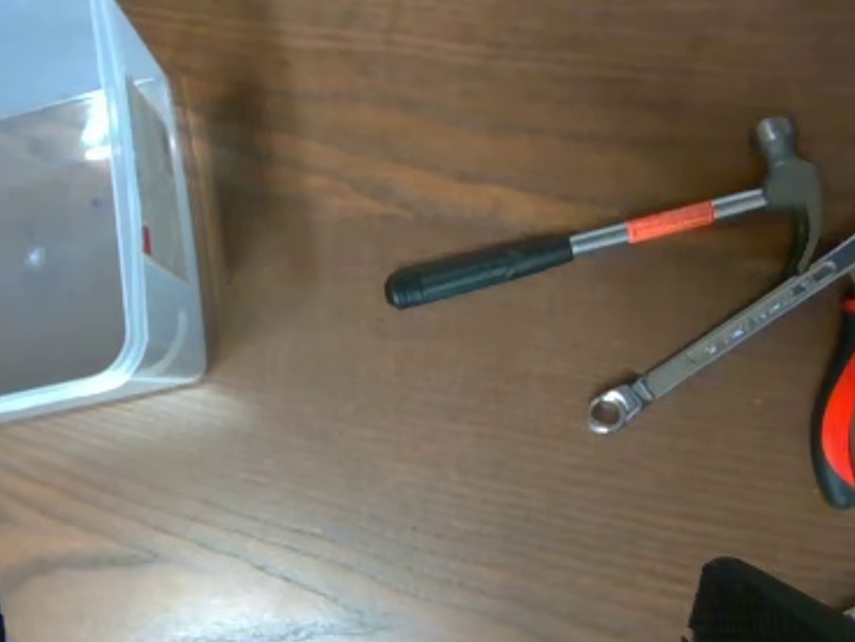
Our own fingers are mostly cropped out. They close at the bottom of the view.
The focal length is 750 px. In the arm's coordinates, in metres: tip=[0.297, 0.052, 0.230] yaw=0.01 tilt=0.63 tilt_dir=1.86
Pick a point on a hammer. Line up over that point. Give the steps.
Hammer: at (455, 276)
Spot straight below the gripper: (442, 519)
Gap right in the image ≈ 0.008 m
Gap up in the image ≈ 0.106 m
Image right, in the arm's axes = (cos(yaw), sin(yaw)) = (cos(0.01), sin(0.01)) = (1.000, 0.010)
Image up, in the arm's axes = (-sin(yaw), cos(yaw)) = (-0.010, 1.000)
Move = gap right × image right + gap up × image up = 0.008 × (1.000, 0.010) + 0.106 × (-0.010, 1.000) = (0.007, 0.106) m
Target = tip + move = (0.297, 0.052) + (0.007, 0.106) = (0.304, 0.158) m
Distance to move = √(0.007² + 0.106²) = 0.106 m
Lined up already (within 0.02 m)? 0.106 ≥ 0.02, so no
